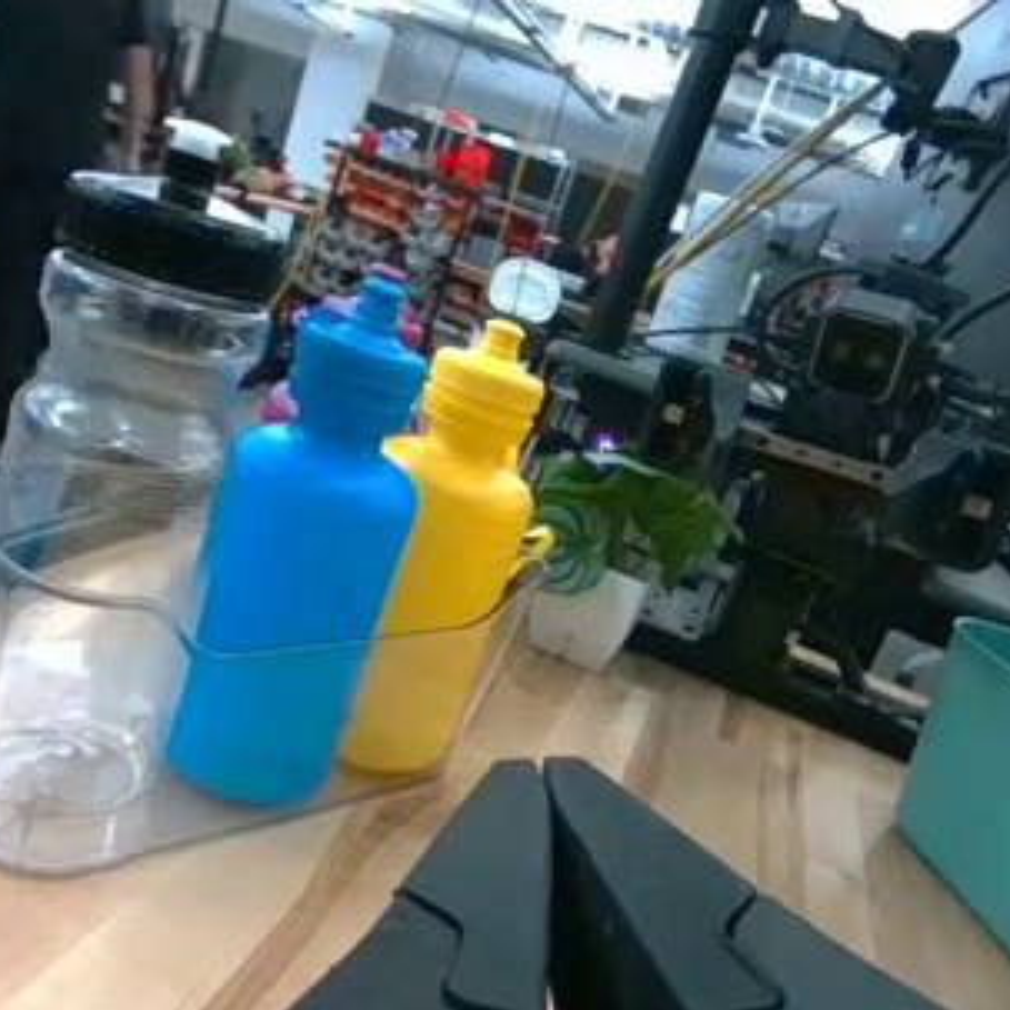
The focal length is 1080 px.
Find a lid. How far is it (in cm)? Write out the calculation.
Pixel: (205, 251)
Edge pixels: (66, 204), (280, 266)
Span in pixels = √((280 − 66)² + (266 − 204)²) = 223 px
True span ≈ 6.3 cm
Distance = focal length × true span / span in pixels = 1080 × 6.3 / 223 = 30.5 cm
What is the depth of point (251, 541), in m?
0.38
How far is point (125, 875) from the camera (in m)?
0.36
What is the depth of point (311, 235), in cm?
435.6
